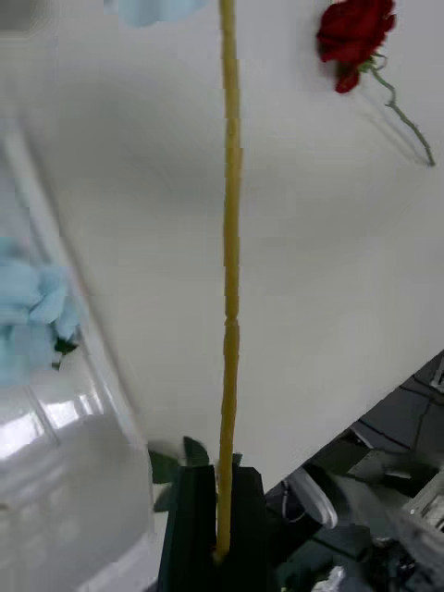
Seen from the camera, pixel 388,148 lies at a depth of 52.6 cm.
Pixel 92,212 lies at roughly 33.4 cm from the camera.
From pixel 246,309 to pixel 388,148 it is 32.5 cm.
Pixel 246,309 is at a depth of 44.6 cm.
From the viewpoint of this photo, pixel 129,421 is 34.9 cm away.
